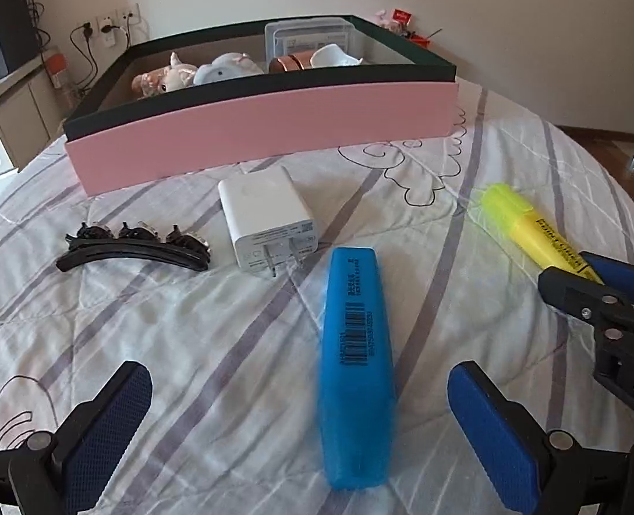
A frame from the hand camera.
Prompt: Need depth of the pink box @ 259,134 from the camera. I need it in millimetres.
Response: 227 mm.

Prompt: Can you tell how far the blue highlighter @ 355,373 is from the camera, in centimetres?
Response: 11.7 cm.

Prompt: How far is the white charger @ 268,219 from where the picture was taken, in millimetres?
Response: 163 mm.

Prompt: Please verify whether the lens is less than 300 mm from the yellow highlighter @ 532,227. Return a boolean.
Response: True

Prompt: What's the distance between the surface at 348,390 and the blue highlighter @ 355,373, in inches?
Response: 0.3 in.

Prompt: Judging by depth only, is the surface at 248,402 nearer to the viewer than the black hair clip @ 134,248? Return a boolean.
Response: True

